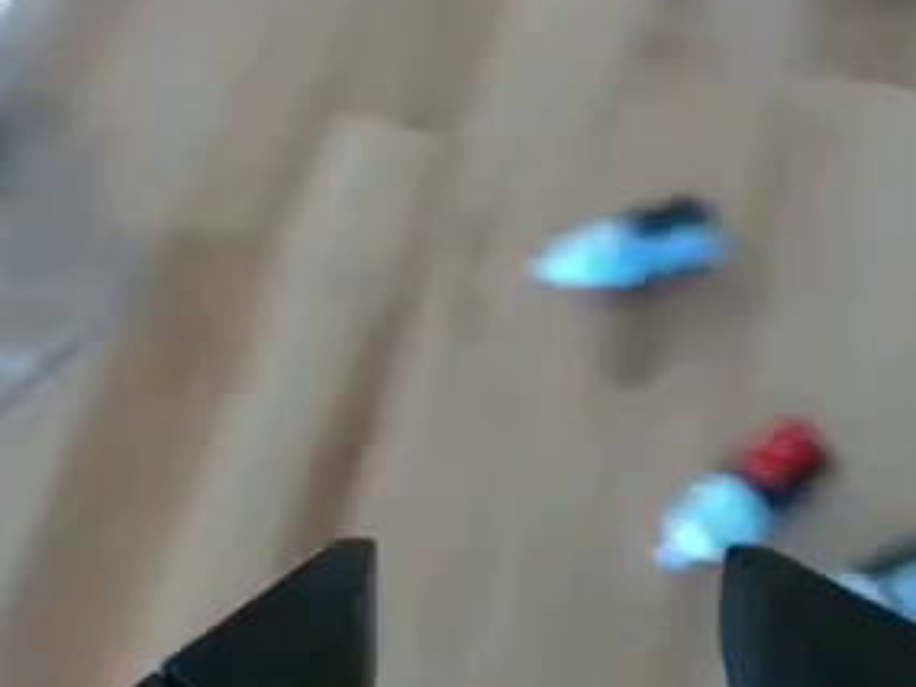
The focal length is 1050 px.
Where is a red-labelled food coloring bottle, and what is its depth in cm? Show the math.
Pixel: (727, 514)
Endpoints: (660, 564), (821, 440)
Span in the image = √((821 − 660)² + (564 − 440)²) = 203 px
True span ≈ 5.1 cm
Depth = focal length × true span / span in the image = 1050 × 5.1 / 203 = 26.4 cm
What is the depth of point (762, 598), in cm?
9.5
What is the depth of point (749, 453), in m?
0.265
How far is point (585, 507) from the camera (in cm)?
28.0
